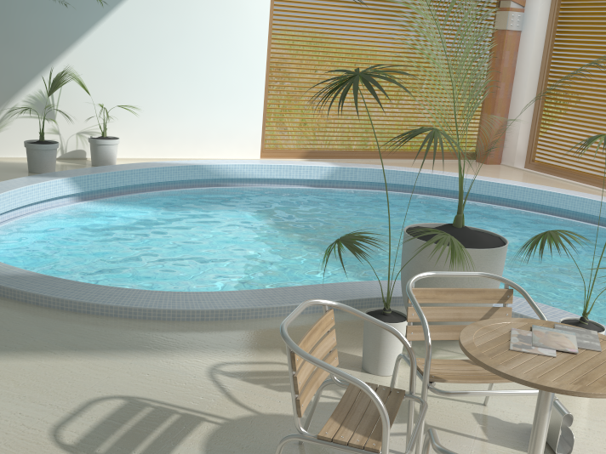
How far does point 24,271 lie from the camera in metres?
5.24

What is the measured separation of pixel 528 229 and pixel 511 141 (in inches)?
145

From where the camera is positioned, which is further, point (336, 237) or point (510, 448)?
point (336, 237)

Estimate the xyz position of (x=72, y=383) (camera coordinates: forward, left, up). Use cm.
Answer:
(382, 119, -80)

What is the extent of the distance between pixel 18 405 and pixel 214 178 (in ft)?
23.5

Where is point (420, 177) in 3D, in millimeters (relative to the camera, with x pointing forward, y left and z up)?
(11075, -1695, 720)

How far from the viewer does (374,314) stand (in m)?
4.25

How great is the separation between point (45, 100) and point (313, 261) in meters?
4.87

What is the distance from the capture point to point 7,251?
6805mm

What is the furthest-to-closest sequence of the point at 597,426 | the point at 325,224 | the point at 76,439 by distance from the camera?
the point at 325,224, the point at 597,426, the point at 76,439

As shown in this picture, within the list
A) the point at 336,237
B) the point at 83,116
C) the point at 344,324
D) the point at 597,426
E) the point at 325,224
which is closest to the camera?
the point at 597,426

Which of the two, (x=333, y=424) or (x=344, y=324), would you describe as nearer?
(x=333, y=424)

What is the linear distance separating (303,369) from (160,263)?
13.7 ft

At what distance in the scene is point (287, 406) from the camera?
3.77 metres

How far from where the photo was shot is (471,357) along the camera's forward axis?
108 inches

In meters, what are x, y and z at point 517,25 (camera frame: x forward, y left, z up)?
(12.47, -3.46, 3.25)

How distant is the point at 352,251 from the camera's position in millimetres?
4106

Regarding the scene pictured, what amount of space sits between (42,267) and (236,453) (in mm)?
3751

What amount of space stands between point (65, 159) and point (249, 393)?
726 centimetres

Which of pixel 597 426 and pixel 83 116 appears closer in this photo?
pixel 597 426

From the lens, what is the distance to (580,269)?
25.7ft

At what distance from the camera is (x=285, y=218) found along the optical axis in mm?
8966

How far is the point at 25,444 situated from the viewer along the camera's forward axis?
321cm
